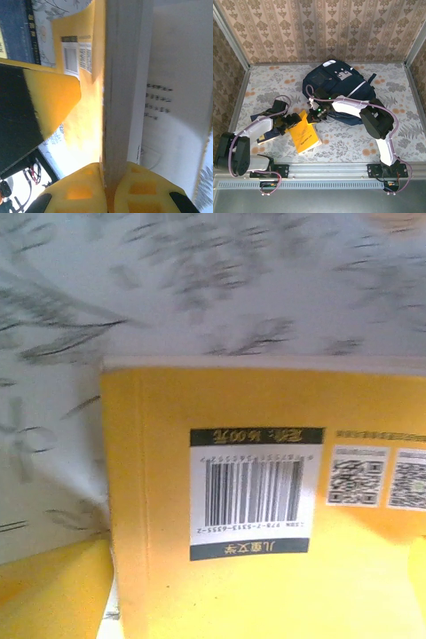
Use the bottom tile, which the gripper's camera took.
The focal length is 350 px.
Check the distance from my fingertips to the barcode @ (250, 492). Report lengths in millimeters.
17mm
